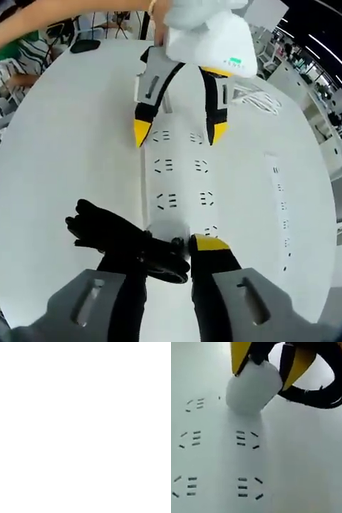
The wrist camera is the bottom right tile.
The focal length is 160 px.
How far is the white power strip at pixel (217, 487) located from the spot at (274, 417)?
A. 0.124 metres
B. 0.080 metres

A.

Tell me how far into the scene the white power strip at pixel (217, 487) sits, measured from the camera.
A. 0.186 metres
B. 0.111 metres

B.

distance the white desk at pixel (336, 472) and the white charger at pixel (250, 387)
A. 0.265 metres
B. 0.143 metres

B.

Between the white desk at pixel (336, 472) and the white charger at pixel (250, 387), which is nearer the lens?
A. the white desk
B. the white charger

B.

